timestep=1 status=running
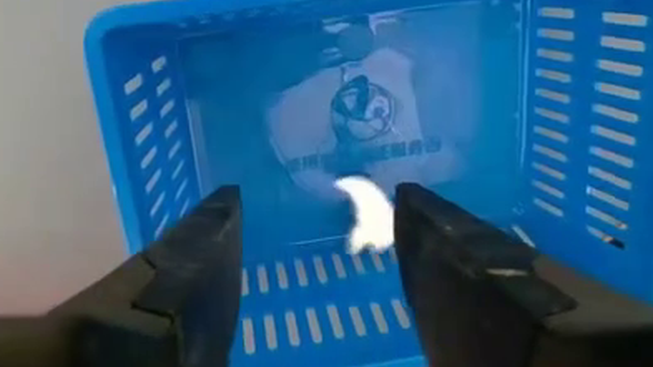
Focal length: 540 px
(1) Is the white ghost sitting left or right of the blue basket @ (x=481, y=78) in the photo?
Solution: Left.
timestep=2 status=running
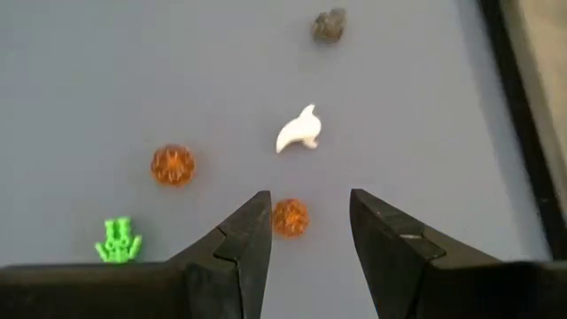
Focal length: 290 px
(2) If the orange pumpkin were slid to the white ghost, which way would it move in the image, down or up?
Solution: Up.
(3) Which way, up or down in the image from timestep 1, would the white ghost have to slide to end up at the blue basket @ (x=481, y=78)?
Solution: Up.
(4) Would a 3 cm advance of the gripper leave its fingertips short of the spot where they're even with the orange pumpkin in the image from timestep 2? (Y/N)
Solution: Y.
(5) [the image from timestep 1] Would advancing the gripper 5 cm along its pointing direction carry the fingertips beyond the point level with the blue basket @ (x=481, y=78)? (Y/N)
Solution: N.
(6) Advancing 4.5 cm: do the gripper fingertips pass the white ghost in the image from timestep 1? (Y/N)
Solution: N.
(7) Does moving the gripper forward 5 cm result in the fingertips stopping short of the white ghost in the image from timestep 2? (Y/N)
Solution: Y.
